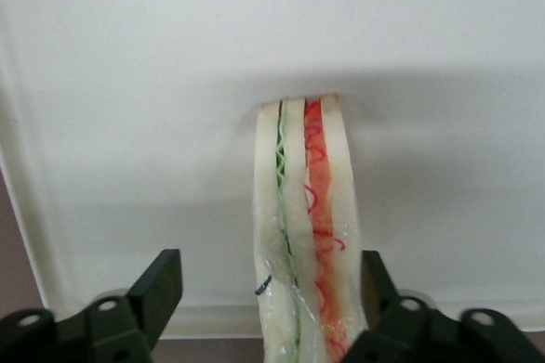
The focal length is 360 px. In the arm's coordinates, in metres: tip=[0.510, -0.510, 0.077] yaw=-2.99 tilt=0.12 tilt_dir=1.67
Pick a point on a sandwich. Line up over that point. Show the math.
Sandwich: at (307, 197)
Spot straight below the gripper: (274, 246)
Gap right in the image ≈ 0.016 m
Gap up in the image ≈ 0.021 m
Image right, in the arm's axes = (cos(yaw), sin(yaw)) = (cos(-2.99), sin(-2.99)) = (-0.989, -0.151)
Image up, in the arm's axes = (-sin(yaw), cos(yaw)) = (0.151, -0.989)
Move = gap right · image right + gap up · image up = 0.016 · (-0.989, -0.151) + 0.021 · (0.151, -0.989) = (-0.013, -0.023) m
Goal = tip + move = (0.510, -0.510) + (-0.013, -0.023) = (0.497, -0.533) m
Distance to move = √((-0.013)² + (-0.023)²) = 0.026 m
Lined up before the move (within 0.02 m)? 0.026 ≥ 0.02, so no
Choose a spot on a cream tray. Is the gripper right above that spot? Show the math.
Cream tray: at (140, 57)
Spot straight below the gripper: (274, 246)
Gap right in the image ≈ -0.078 m
Gap up in the image ≈ 0.088 m
Image right, in the arm's axes = (cos(yaw), sin(yaw)) = (cos(-2.99), sin(-2.99)) = (-0.989, -0.151)
Image up, in the arm's axes = (-sin(yaw), cos(yaw)) = (0.151, -0.989)
Move = gap right · image right + gap up · image up = -0.078 · (-0.989, -0.151) + 0.088 · (0.151, -0.989) = (0.090, -0.075) m
Goal = tip + move = (0.510, -0.510) + (0.090, -0.075) = (0.600, -0.585) m
Distance to move = √(0.090² + (-0.075)²) = 0.117 m
Lined up (within 0.02 m)? 0.117 ≥ 0.02, so no
